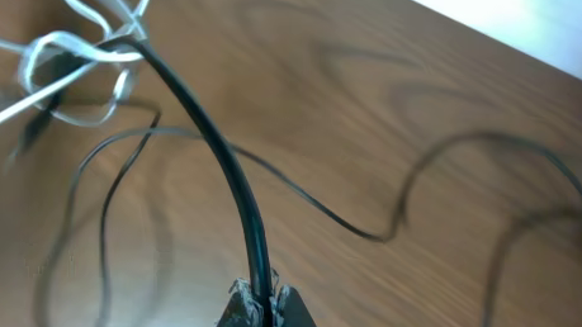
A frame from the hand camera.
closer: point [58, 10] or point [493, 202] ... Point [493, 202].
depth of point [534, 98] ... 16.4 inches.
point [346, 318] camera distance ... 14.5 inches.
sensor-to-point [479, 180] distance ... 15.7 inches.
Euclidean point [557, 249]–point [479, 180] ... 3.3 inches.
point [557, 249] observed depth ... 14.7 inches.
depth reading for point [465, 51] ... 17.2 inches.
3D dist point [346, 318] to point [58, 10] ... 19.4 inches.
